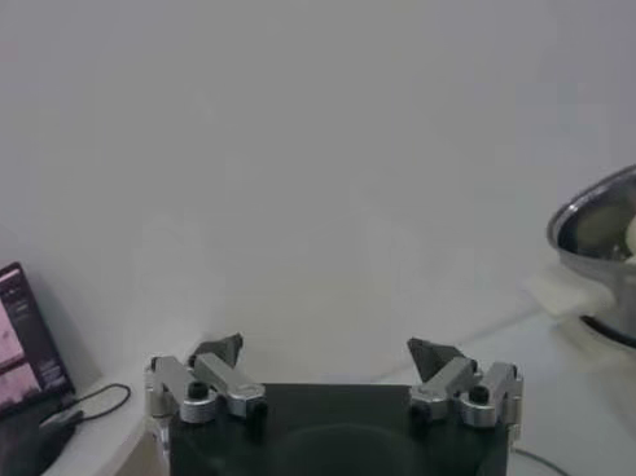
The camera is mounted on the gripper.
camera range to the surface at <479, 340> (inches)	28
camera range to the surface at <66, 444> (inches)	21
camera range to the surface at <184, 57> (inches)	26
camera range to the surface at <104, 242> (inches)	29
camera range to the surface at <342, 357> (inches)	29
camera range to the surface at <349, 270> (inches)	28
